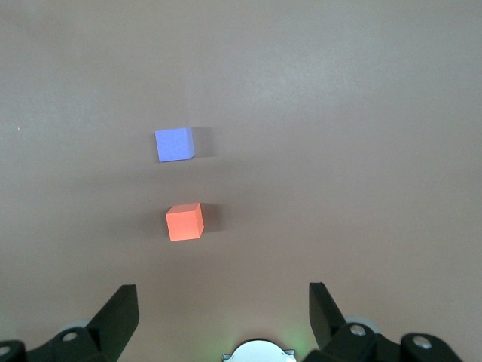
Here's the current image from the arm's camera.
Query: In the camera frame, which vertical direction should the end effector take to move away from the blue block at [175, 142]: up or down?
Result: down
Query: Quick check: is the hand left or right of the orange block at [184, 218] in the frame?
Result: right
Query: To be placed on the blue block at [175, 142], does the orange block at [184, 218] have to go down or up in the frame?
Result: up
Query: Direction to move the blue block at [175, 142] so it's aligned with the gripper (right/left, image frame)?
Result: right
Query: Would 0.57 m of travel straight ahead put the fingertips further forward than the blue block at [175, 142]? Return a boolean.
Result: true
